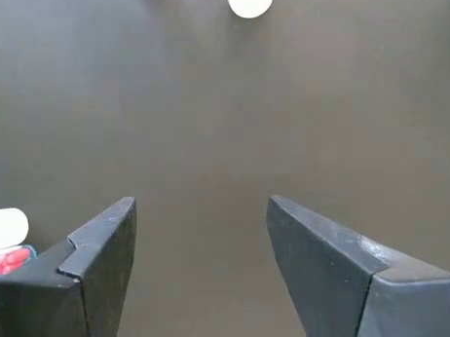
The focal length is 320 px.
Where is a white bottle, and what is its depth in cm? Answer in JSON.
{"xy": [257, 2], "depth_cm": 23.1}
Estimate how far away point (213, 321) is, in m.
0.235
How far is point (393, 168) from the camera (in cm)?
21.1
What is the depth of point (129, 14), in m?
0.276
